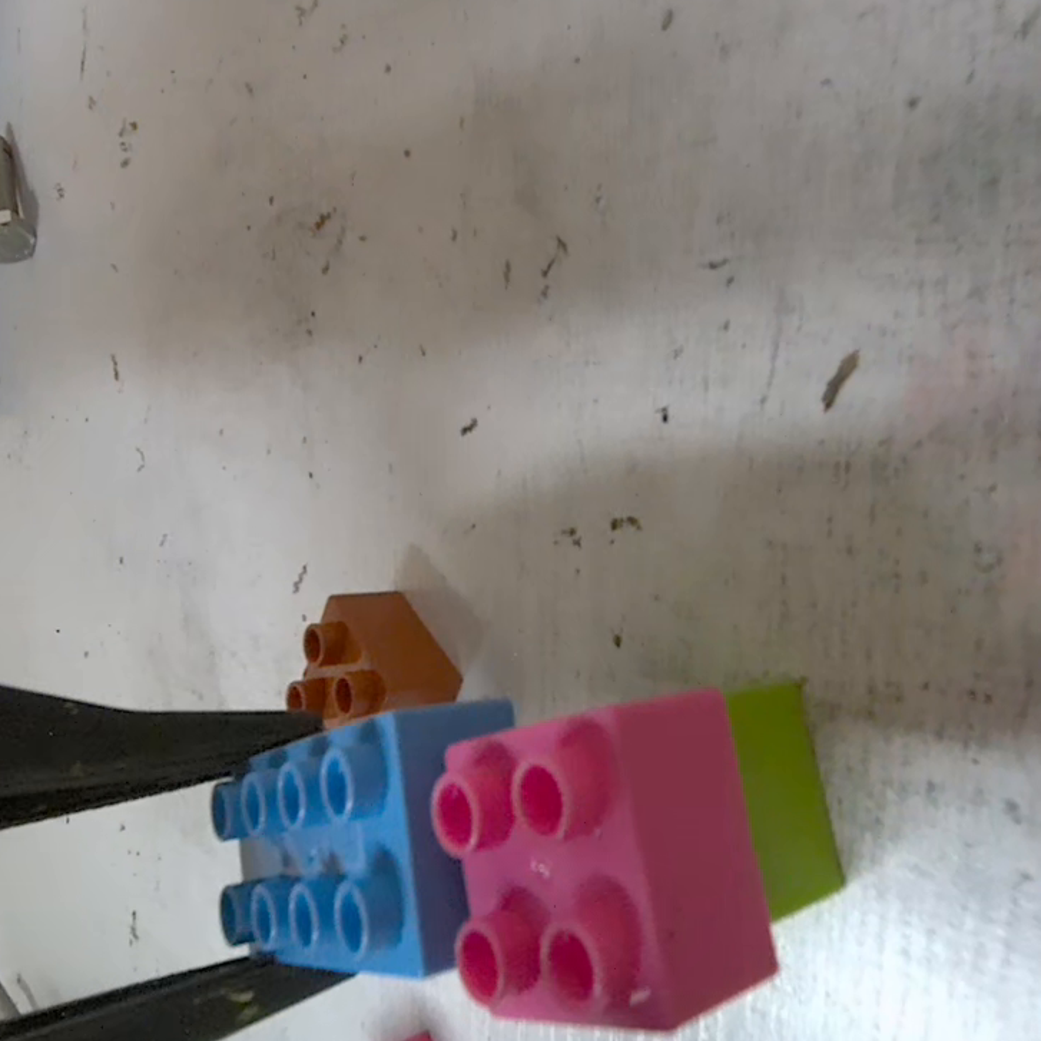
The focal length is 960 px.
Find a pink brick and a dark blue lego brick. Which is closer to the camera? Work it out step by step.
Pink brick: at (592, 816), depth ~ 10.7 cm
Dark blue lego brick: at (344, 894), depth ~ 14.7 cm
Depths: 10.7 < 14.7
Answer: pink brick
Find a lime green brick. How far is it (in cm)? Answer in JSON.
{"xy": [792, 835], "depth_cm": 14.1}
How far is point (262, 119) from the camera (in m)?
0.261
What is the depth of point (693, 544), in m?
0.162
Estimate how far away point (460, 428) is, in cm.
20.6
